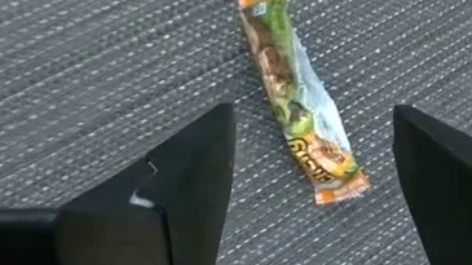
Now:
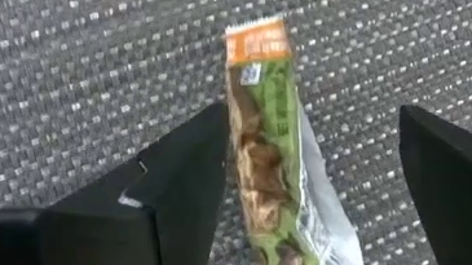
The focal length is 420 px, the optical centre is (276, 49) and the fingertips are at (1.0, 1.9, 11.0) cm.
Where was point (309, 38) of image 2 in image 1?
out of view
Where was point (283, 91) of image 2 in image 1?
[281, 15]
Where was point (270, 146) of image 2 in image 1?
[278, 49]
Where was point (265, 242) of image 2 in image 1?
[281, 103]
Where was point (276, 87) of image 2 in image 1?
[277, 13]
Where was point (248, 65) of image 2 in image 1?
[257, 4]
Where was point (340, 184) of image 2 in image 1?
[319, 75]
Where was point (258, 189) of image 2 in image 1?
[274, 73]
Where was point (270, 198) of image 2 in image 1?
[281, 78]
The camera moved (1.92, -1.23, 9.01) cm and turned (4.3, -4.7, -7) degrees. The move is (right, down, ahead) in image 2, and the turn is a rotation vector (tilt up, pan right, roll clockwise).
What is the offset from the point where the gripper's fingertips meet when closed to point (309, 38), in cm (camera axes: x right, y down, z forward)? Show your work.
Same point in image 1: out of view, so can't triangulate
Depth ≈ 16.5 cm
Right of the camera = (x − centre x) × depth / focal length = (309 − 276) × 16.5 / 420 = 1.3 cm
Down from the camera = (y − centre y) × depth / focal length = (38 − 49) × 16.5 / 420 = -0.4 cm
From the fingertips = (right, down, depth) − fingertips = (1.3, -0.4, 16.5) − (1.0, 1.9, 11.0) = (0.3, -2.3, 5.5) cm
If I closed now, would that point be between the fingertips? no
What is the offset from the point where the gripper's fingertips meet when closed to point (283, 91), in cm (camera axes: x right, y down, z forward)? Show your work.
Same point in image 1: (281, 15)
Lens distortion: small
Corrected for the turn = (281, 15) rotated by (-4.3, 4.7, 7) degrees = (318, 49)
Parallax in y = 49 − 91 = -42 px
Pixels from centre = 49 − 49 = 0 px
Depth = (focal length × move down − pixels from centre × move ahead) / parallax = (420 × (-1.23) − 0 × 9.01) / (-42) = (-516.6 − 0) / (-42) = -516.6 / (-42) = 12.3 cm
Right of the camera = (x − centre x) × depth / focal length = (283 − 276) × 12.3 / 420 = 0.2 cm
Down from the camera = (y − centre y) × depth / focal length = (91 − 49) × 12.3 / 420 = 1.2 cm
From the fingertips = (right, down, depth) − fingertips = (0.2, 1.2, 12.3) − (1.0, 1.9, 11.0) = (-0.8, -0.7, 1.3) cm
If I closed now, would that point be between the fingertips? maybe
